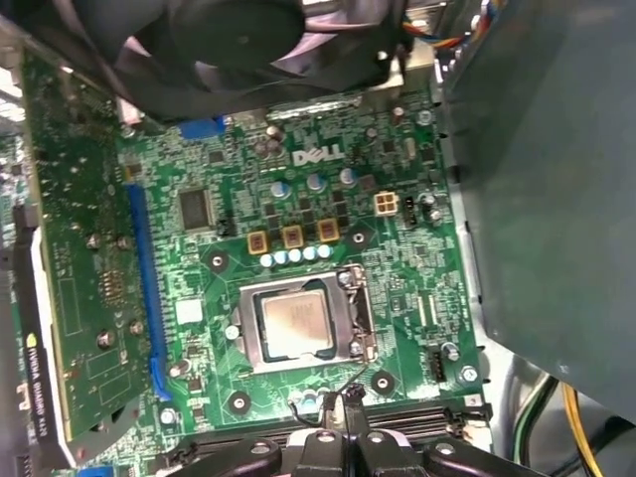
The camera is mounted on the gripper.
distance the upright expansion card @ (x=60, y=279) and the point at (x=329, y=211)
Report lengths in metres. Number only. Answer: 0.122
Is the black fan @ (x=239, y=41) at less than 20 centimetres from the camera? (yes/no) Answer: yes
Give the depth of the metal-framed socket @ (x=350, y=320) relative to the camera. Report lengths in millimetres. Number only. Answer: 200
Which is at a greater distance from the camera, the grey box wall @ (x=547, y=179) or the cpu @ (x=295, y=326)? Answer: cpu
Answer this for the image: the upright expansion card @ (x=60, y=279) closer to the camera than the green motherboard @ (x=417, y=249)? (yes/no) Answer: yes
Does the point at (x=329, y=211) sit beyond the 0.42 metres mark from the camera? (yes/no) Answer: no
